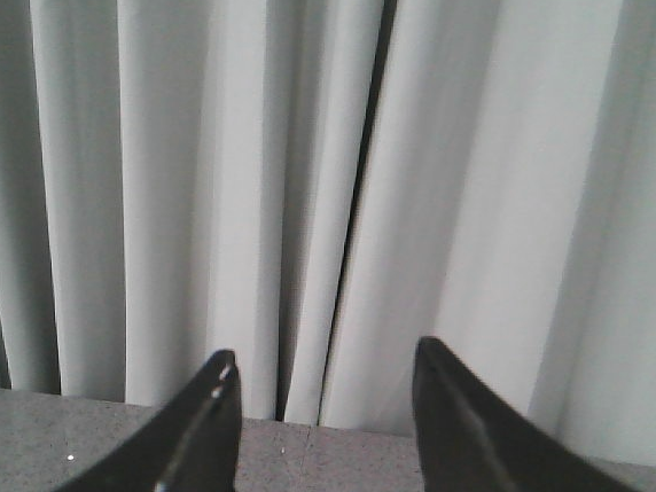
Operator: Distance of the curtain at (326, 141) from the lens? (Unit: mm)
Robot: approx. 579 millimeters
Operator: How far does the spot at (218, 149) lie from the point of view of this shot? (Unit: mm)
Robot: approx. 605 millimeters
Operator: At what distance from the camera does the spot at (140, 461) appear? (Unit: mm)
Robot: approx. 74 millimeters
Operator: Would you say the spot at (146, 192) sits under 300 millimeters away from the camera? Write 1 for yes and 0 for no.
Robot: 0
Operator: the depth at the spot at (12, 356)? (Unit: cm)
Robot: approx. 70.1 centimeters
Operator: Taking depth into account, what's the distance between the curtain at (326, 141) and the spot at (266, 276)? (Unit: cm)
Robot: approx. 16.4 centimeters
